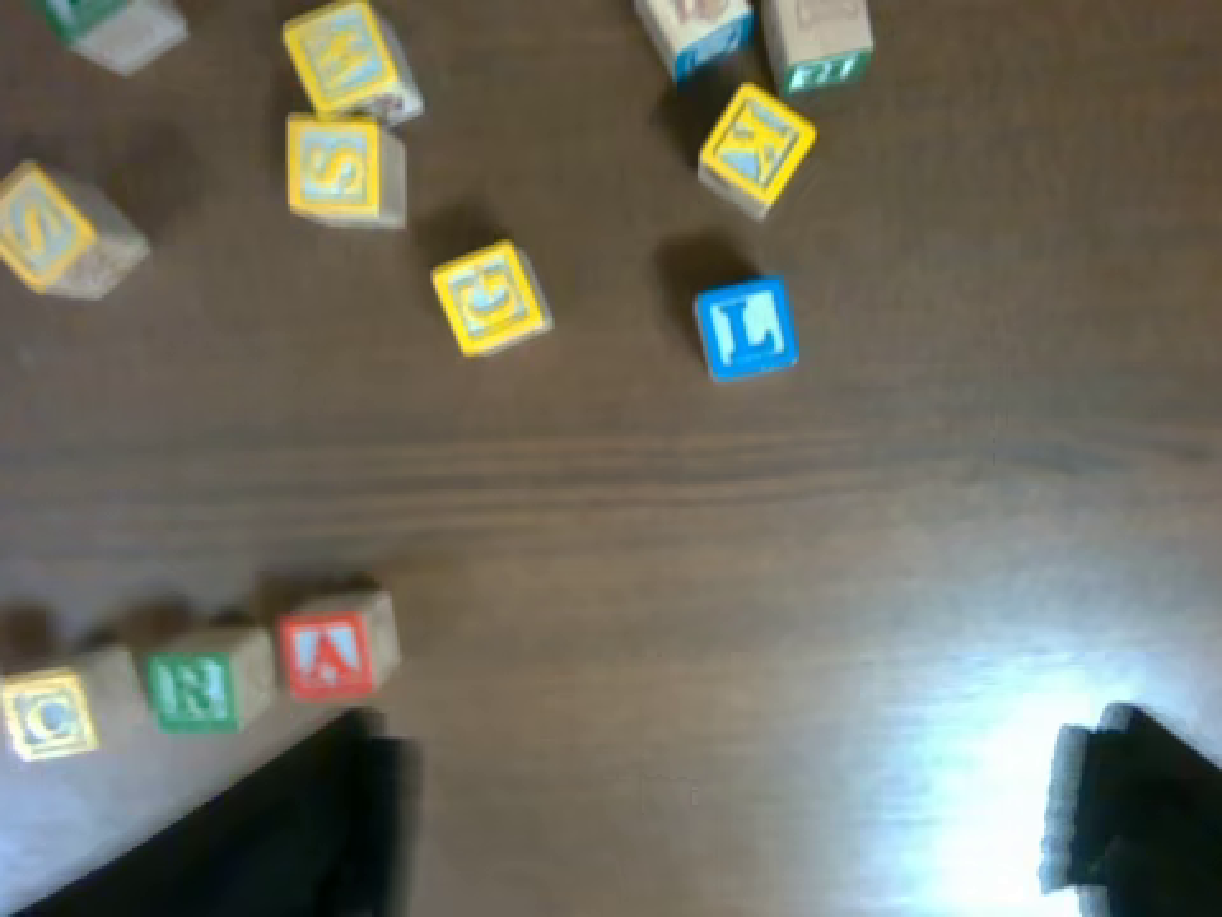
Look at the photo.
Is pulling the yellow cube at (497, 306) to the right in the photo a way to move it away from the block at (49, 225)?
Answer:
yes
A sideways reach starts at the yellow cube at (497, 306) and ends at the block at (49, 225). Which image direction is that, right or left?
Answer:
left
